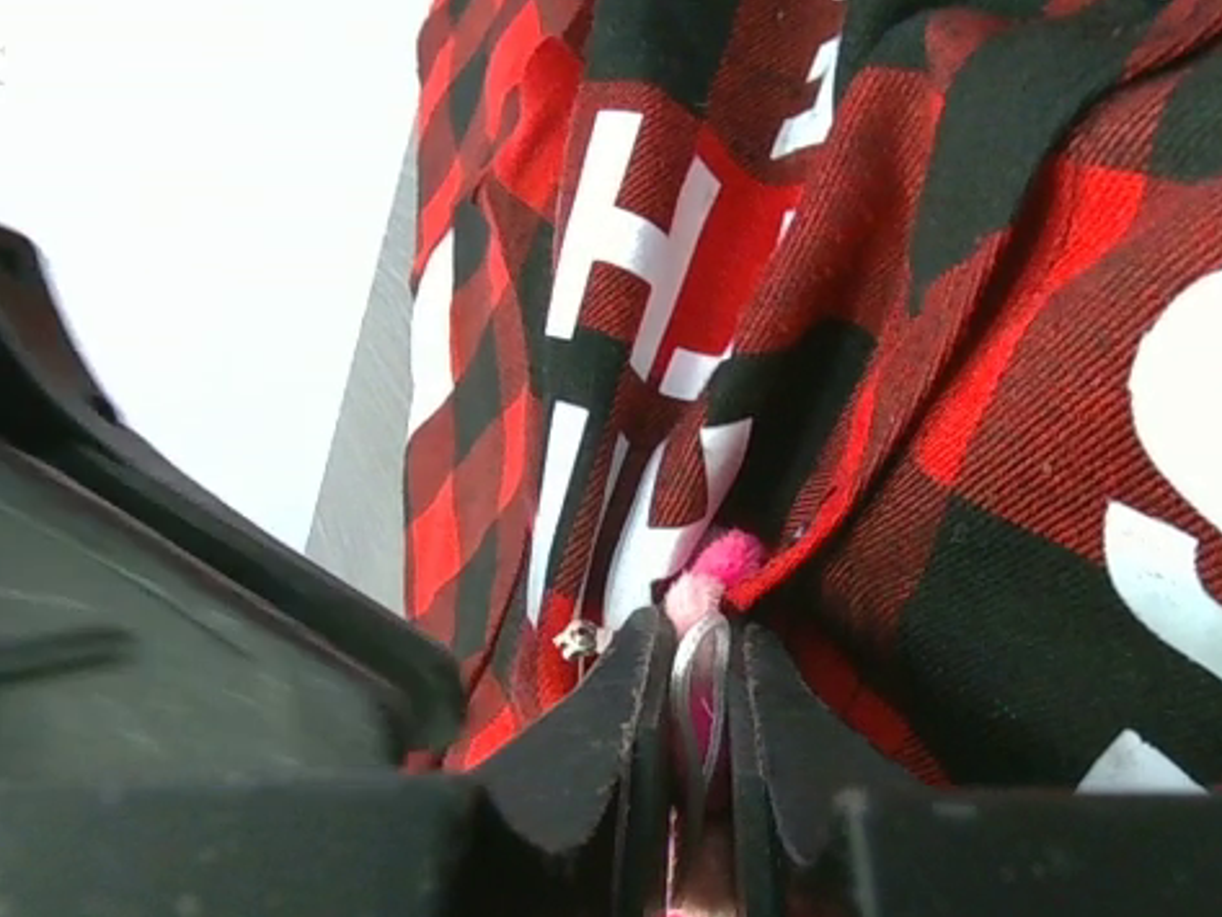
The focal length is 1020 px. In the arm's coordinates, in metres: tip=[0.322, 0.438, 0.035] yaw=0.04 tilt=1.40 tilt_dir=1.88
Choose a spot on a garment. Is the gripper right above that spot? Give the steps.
Garment: pixel (1088, 308)
Going straight down, the gripper lands at: (727, 641)
Gap right in the image ≈ 0.074 m
Gap up in the image ≈ 0.016 m
Image right, in the arm's axes = (cos(yaw), sin(yaw)) = (cos(0.04), sin(0.04)) = (0.999, 0.040)
Image up, in the arm's axes = (-sin(yaw), cos(yaw)) = (-0.040, 0.999)
Move = gap right × image right + gap up × image up = 0.074 × (0.999, 0.040) + 0.016 × (-0.040, 0.999) = (0.073, 0.019) m
New position = tip + move = (0.322, 0.438) + (0.073, 0.019) = (0.395, 0.457) m
Distance to move = √(0.073² + 0.019²) = 0.075 m
Lined up (within 0.02 m)? 0.075 ≥ 0.02, so no
